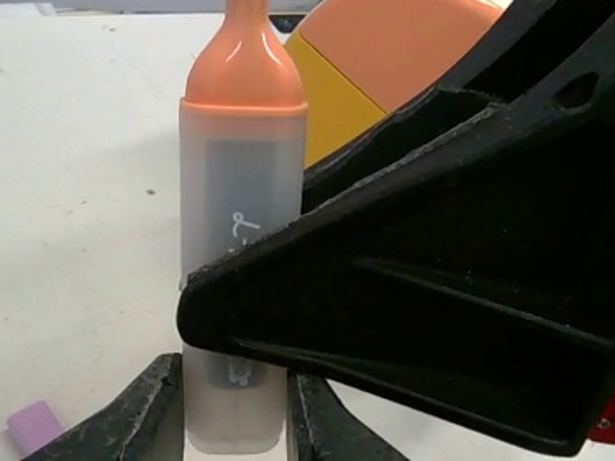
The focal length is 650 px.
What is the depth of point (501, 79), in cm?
13.1
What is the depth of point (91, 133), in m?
0.52
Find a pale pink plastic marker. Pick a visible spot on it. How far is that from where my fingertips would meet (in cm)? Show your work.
Where the fingertips would meet: pixel (236, 372), depth ≈ 14.9 cm
Pale pink plastic marker: pixel (33, 425), depth ≈ 35.4 cm
Forward = object depth − fingertip depth = 35.4 − 14.9 = 20.5 cm
Right of the fingertips ≈ -11.9 cm
Down from the fingertips ≈ 5.3 cm
Straight-line distance = √(forward² + right² + down²) = √(20.5² + (-11.9)² + 5.3²) = 24.3 cm
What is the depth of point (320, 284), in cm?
11.7
